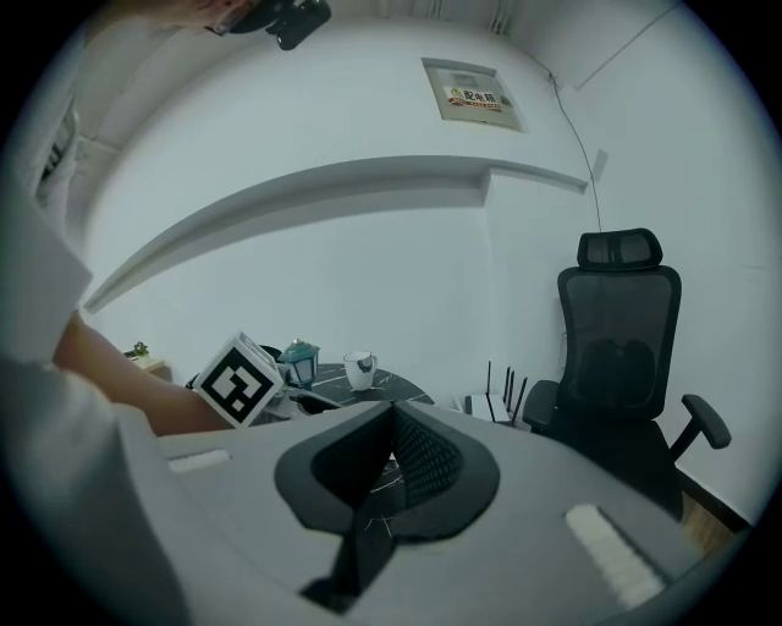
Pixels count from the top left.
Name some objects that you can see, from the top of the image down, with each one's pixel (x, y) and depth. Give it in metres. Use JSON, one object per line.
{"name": "teal lantern", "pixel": [301, 357], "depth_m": 0.307}
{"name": "white mug", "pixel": [359, 366], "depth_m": 0.447}
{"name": "white router", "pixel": [488, 406], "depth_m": 0.699}

